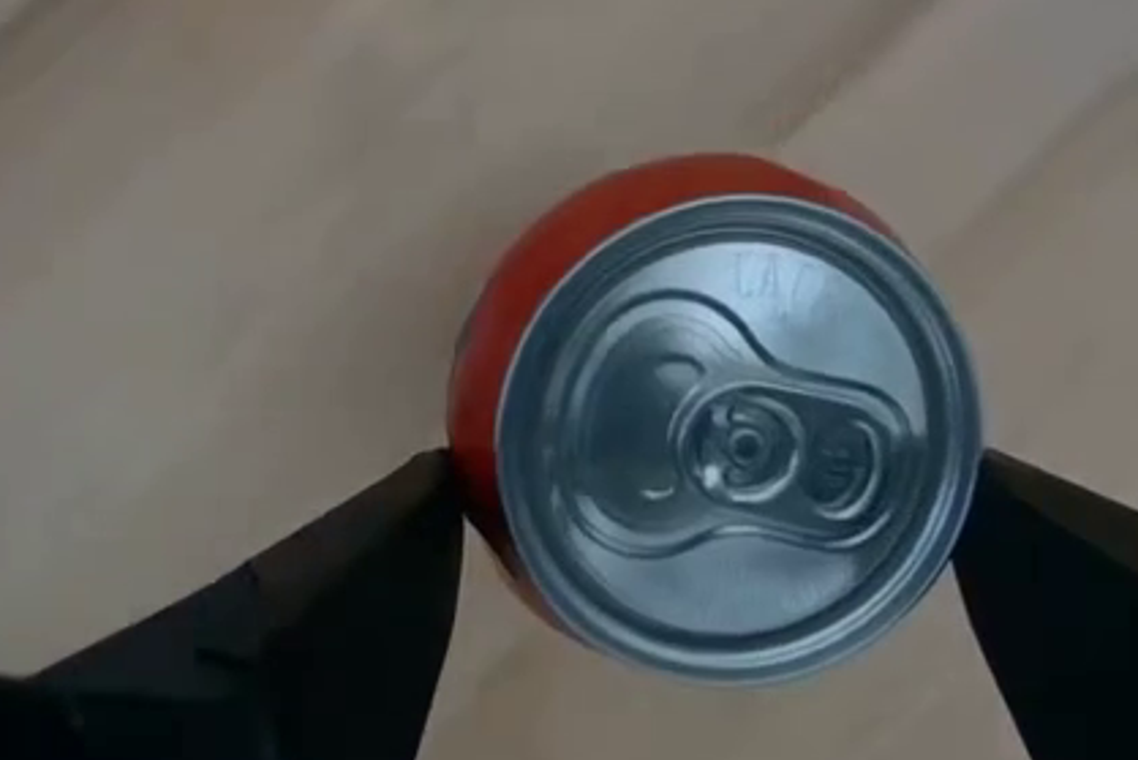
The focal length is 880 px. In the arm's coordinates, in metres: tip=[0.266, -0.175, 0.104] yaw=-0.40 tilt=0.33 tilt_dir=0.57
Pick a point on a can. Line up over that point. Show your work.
Can: pixel (720, 412)
Where the gripper would land: (694, 496)
Offset right in the picture ≈ -0.001 m
Offset up in the picture ≈ 0.013 m
Picture right, in the arm's axes = (cos(yaw), sin(yaw)) = (cos(-0.40), sin(-0.40)) = (0.921, -0.389)
Picture up, in the arm's axes = (-sin(yaw), cos(yaw)) = (0.389, 0.921)
Move = offset right * picture right + offset up * picture up = -0.001 * (0.921, -0.389) + 0.013 * (0.389, 0.921) = (0.004, 0.012) m
New position = tip + move = (0.266, -0.175) + (0.004, 0.012) = (0.270, -0.163) m
Length of the move = sqrt(0.004^2 + 0.012^2) = 0.013 m
Lined up already (within 0.02 m)? 0.013 < 0.02, so yes
